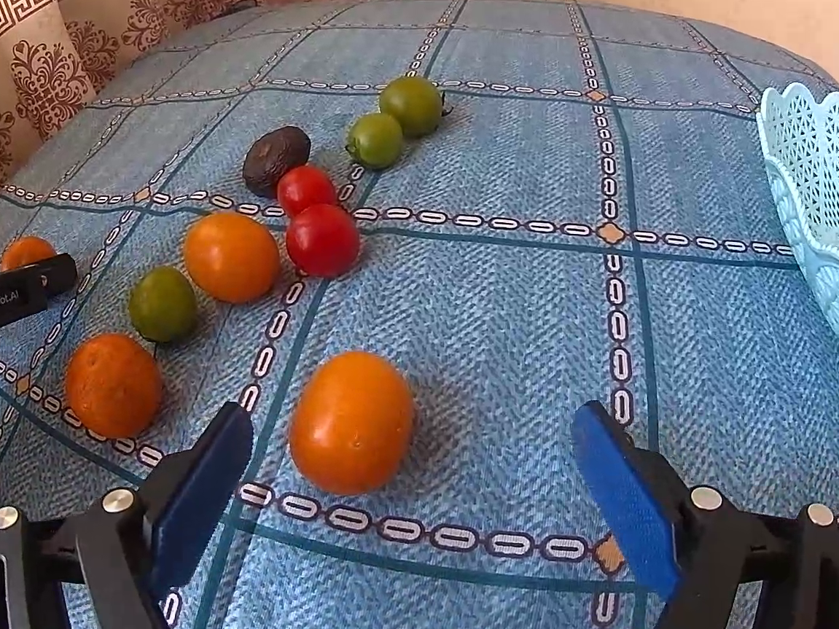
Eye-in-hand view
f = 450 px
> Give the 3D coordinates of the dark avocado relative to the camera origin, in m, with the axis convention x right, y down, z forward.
(-0.062, -0.062, 0.202)
